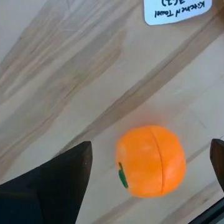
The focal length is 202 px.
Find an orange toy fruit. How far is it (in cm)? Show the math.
Pixel: (150, 161)
Opposite edges: (143, 126), (158, 196)
Span in the image = sqrt((158 - 143)^2 + (196 - 126)^2) = 72 px
Real span ≈ 4.9 cm
Distance = focal length * real span / span in the image = 202 * 4.9 / 72 = 13.7 cm
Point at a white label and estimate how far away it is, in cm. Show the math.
Pixel: (177, 10)
Opposite edges: (144, 12), (204, 12)
Span in the image = 204 - 144 = 60 px
Real span ≈ 4.3 cm
Distance = focal length * real span / span in the image = 202 * 4.3 / 60 = 14.5 cm
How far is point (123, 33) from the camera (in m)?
0.15
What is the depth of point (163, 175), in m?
0.13
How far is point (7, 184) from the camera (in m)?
0.06
